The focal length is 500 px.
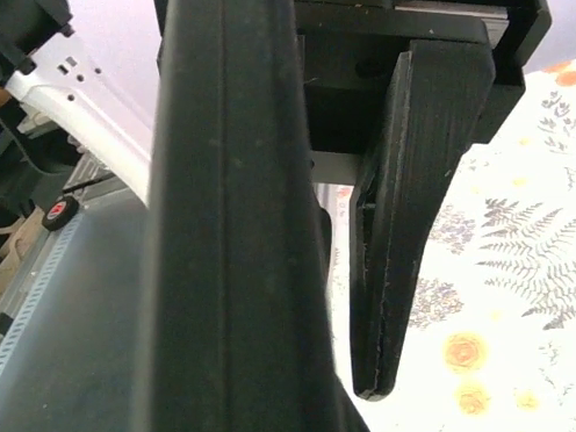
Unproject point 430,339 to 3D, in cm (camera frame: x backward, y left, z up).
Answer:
(-45.0, -12.3, -10.8)

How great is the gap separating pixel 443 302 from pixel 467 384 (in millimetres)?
80

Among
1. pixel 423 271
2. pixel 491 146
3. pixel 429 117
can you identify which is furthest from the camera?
pixel 491 146

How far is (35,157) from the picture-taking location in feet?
5.253

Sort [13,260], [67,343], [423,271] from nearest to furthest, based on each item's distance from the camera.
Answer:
[423,271] → [67,343] → [13,260]

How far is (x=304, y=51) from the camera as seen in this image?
0.393 feet

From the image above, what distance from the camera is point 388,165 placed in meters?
0.109

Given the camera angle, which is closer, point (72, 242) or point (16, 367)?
point (16, 367)

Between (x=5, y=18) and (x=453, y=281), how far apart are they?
434 mm

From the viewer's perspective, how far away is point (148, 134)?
417 mm

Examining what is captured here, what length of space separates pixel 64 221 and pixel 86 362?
0.378m

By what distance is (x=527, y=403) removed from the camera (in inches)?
15.08

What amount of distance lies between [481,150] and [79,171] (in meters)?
0.831

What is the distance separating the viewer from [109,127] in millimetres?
394

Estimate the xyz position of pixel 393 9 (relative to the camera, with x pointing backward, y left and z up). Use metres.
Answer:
(-0.118, -0.025, 0.049)

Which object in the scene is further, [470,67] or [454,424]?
[454,424]

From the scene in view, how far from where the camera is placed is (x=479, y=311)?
446 millimetres

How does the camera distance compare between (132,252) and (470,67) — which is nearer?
(470,67)

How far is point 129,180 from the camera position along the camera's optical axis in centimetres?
42.2

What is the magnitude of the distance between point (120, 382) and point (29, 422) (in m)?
0.143

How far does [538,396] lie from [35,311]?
69.8cm

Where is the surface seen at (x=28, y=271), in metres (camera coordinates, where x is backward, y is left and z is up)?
(-0.864, 0.467, -0.099)

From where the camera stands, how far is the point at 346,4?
11.8 centimetres
